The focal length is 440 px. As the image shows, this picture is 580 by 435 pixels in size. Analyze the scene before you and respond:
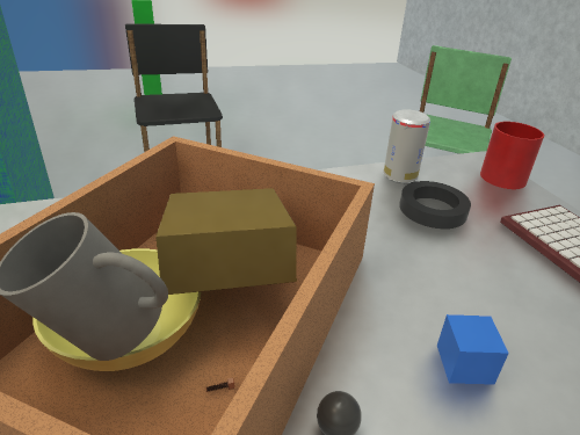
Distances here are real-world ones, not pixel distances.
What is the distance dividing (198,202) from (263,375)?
0.248m

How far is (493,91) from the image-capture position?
2307mm

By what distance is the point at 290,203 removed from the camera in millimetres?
597

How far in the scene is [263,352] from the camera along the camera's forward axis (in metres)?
0.326

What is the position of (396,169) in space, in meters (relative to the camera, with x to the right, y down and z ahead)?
(0.193, -0.087, 0.786)

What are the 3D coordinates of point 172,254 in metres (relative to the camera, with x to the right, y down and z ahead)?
(-0.107, 0.034, 0.407)

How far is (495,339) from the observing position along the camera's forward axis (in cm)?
43.5

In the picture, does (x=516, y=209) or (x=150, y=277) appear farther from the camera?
(x=516, y=209)

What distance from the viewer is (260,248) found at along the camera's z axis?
1.378ft

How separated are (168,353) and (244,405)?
201mm

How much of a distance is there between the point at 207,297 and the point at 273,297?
0.079m

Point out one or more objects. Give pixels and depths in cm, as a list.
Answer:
- mug [510,154]: 76.7 cm
- block [471,349]: 42.3 cm
- box [225,241]: 41.2 cm

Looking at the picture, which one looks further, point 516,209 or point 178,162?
point 516,209

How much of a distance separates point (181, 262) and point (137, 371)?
0.127 meters

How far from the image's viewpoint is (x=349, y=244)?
19.07 inches

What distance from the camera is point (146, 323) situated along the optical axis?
0.384 meters

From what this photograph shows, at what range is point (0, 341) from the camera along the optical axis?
0.449 meters
